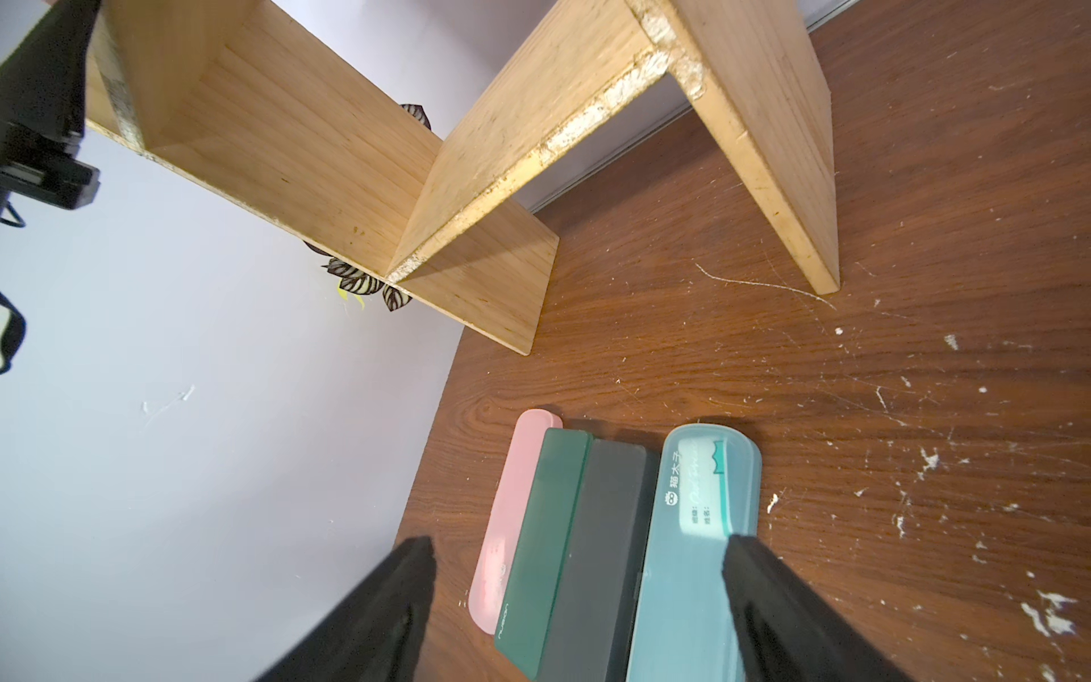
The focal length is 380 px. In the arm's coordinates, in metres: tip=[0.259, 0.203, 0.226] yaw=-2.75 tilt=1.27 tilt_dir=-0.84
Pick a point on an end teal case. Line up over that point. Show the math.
End teal case: at (710, 467)
Where the gripper would land: (857, 621)
Error right in the picture ≈ -0.055 m
Error up in the picture ≈ 0.091 m
Picture right, in the arm's axes = (cos(yaw), sin(yaw)) = (cos(-2.75), sin(-2.75)) = (-0.924, -0.382)
Picture up, in the arm's axes = (-sin(yaw), cos(yaw)) = (0.382, -0.924)
Move = error right × picture right + error up × picture up = -0.055 × (-0.924, -0.382) + 0.091 × (0.382, -0.924) = (0.086, -0.063) m
Goal = tip + move = (0.259, 0.203) + (0.086, -0.063) = (0.345, 0.140) m
Length of the move = √(0.086² + (-0.063)²) = 0.107 m
Lined up already (within 0.02 m)? 0.107 ≥ 0.02, so no
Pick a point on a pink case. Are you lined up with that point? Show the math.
Pink case: at (536, 420)
Where the gripper would land: (857, 621)
Error right in the picture ≈ -0.258 m
Error up in the picture ≈ 0.201 m
Picture right, in the arm's axes = (cos(yaw), sin(yaw)) = (cos(-2.75), sin(-2.75)) = (-0.924, -0.382)
Picture up, in the arm's axes = (-sin(yaw), cos(yaw)) = (0.382, -0.924)
Move = error right × picture right + error up × picture up = -0.258 × (-0.924, -0.382) + 0.201 × (0.382, -0.924) = (0.315, -0.087) m
Goal = tip + move = (0.259, 0.203) + (0.315, -0.087) = (0.574, 0.116) m
Length of the move = √(0.315² + (-0.087)²) = 0.327 m
Lined up (within 0.02 m)? 0.327 ≥ 0.02, so no
